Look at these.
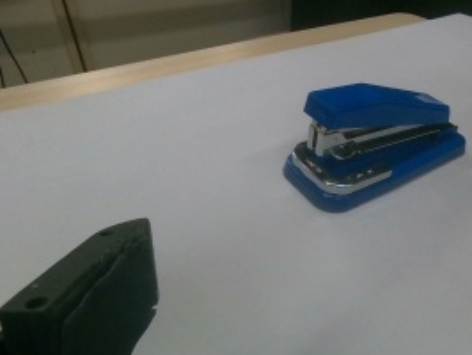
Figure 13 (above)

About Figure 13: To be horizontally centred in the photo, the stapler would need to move left.
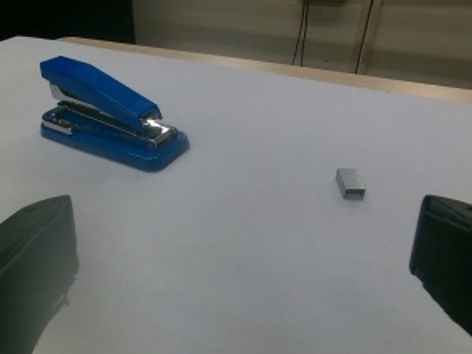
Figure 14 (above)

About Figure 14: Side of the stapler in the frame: left.
